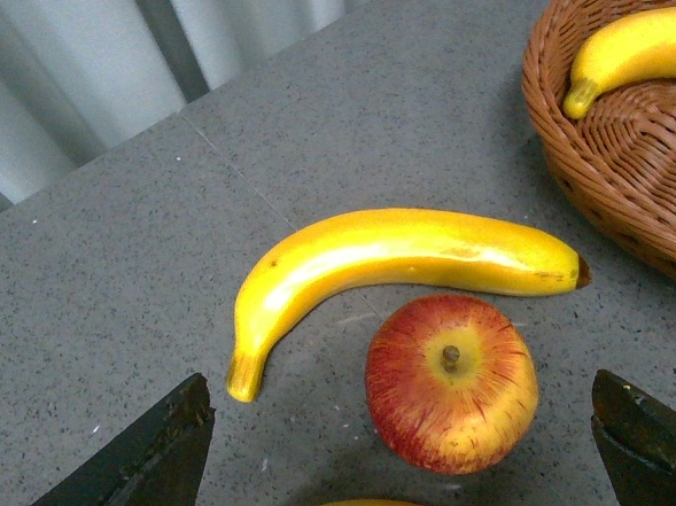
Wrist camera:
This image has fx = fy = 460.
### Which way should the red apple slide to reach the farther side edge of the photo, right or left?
Left.

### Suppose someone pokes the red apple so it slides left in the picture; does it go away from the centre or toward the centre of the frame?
Toward the centre.

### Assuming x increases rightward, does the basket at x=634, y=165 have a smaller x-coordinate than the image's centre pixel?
No.

